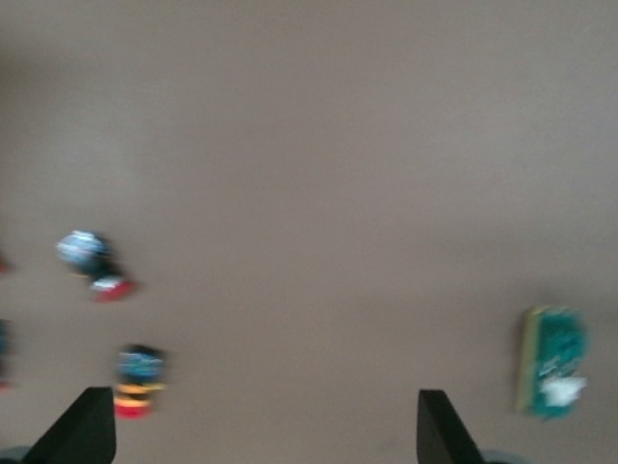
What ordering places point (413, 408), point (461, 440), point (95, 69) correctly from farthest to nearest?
1. point (413, 408)
2. point (95, 69)
3. point (461, 440)

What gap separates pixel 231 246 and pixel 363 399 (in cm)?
23.8

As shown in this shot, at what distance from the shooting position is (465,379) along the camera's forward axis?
62.1cm

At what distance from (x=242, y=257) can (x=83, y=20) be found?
12.38 inches

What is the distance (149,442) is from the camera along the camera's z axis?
1.965 feet

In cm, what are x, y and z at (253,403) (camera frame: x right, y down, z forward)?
(-6.5, 20.0, 60.4)

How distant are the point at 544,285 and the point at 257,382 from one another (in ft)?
1.178

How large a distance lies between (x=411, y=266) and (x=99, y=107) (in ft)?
1.302

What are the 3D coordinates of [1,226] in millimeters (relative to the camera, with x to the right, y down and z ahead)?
(-344, -6, 565)

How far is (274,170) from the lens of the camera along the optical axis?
1.911ft

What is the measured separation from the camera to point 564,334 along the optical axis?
1.912ft

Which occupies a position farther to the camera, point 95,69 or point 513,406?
point 513,406

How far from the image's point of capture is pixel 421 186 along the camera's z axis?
59.7 cm

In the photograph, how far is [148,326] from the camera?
1.926ft

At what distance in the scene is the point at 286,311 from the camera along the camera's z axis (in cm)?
59.8

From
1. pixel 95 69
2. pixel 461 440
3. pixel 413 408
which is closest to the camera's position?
pixel 461 440

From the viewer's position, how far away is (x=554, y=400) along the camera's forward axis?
0.592m

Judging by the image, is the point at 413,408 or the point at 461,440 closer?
the point at 461,440

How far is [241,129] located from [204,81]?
2.63 inches

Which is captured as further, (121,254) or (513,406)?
(513,406)

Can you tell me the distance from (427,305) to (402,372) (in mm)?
86

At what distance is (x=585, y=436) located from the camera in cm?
64.0

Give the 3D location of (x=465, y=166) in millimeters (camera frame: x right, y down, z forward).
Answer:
(181, -76, 599)
